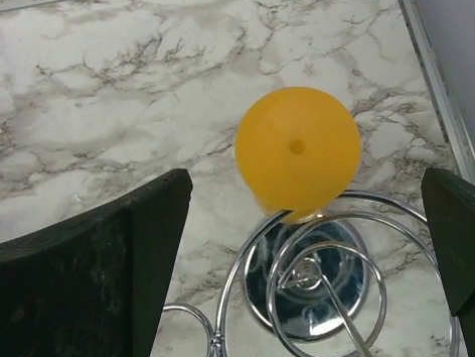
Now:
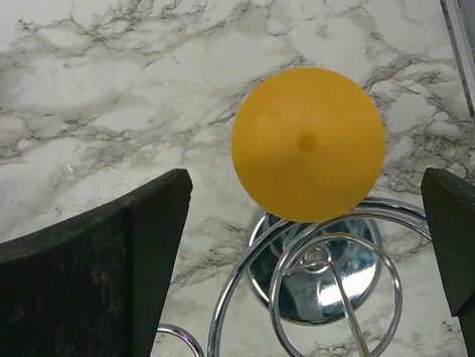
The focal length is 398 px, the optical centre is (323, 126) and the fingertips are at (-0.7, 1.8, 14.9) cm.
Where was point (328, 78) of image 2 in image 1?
[315, 94]
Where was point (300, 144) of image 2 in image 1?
[292, 148]
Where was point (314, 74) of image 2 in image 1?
[302, 91]
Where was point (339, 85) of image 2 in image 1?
[324, 100]
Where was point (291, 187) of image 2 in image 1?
[285, 183]
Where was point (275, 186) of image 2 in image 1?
[273, 182]
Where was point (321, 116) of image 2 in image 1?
[309, 124]
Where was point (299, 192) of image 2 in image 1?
[292, 187]
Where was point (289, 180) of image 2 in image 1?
[284, 177]
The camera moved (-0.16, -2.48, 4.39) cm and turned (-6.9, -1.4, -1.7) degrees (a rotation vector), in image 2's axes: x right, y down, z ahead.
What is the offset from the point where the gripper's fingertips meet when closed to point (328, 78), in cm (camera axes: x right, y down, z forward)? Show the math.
Match in image 1: (315, 94)
Lens distortion: small
Corrected for the turn = (315, 94) rotated by (6.9, 1.4, 1.7) degrees = (326, 45)
Disparity in y = 45 − 78 = -33 px
Pixels from centre = 45 − 126 = -81 px
Depth = (focal length × move down − pixels from centre × move ahead) / disparity = (398 × (-2.48) − (-81) × 4.39) / (-33) = (-987.04 − (-355.59)) / (-33) = -631.45 / (-33) = 19.1 cm
Right of the camera = (x − centre x) × depth / focal length = (328 − 323) × 19.1 / 398 = 0.2 cm
Down from the camera = (y − centre y) × depth / focal length = (78 − 126) × 19.1 / 398 = -2.3 cm
Offset = (right, down, depth) − fingertips = (0.2, -2.3, 19.1) − (-0.7, 1.8, 14.9) = (0.9, -4.1, 4.2) cm
Would closing now pinch that exact spot? no
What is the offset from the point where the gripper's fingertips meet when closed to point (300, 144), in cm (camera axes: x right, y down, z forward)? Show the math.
Match in image 1: (292, 148)
Lens distortion: small
Corrected for the turn = (292, 148) rotated by (6.9, 1.4, 1.7) degrees = (302, 99)
Disparity in y = 99 − 144 = -45 px
Pixels from centre = 99 − 126 = -27 px
Depth = (focal length × move down − pixels from centre × move ahead) / disparity = (398 × (-2.48) − (-27) × 4.39) / (-45) = (-987.04 − (-118.53)) / (-45) = -868.51 / (-45) = 19.3 cm
Right of the camera = (x − centre x) × depth / focal length = (300 − 323) × 19.3 / 398 = -1.1 cm
Down from the camera = (y − centre y) × depth / focal length = (144 − 126) × 19.3 / 398 = 0.9 cm
Offset = (right, down, depth) − fingertips = (-1.1, 0.9, 19.3) − (-0.7, 1.8, 14.9) = (-0.4, -0.9, 4.4) cm
Would closing now pinch that exact spot? no
